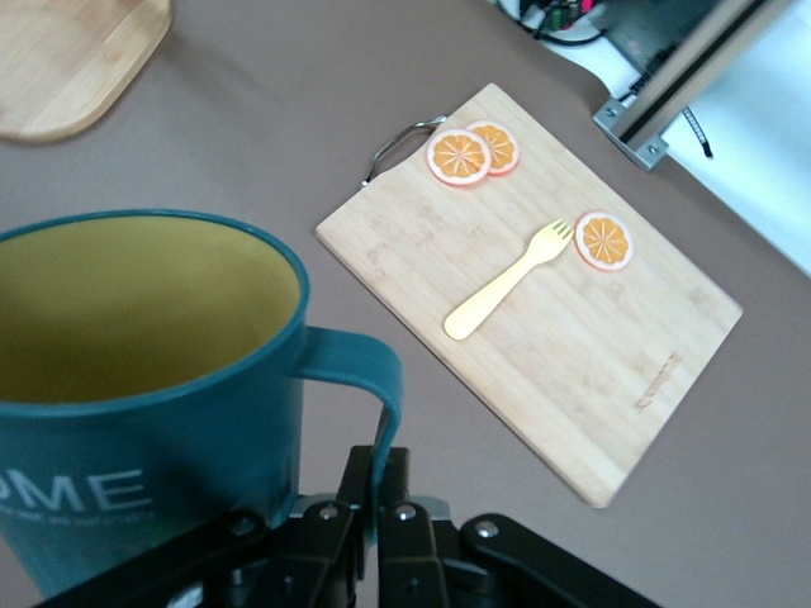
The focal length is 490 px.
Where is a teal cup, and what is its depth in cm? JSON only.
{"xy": [159, 347], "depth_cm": 14.5}
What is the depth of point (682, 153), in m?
0.525
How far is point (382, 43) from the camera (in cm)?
49.5
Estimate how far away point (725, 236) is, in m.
0.500
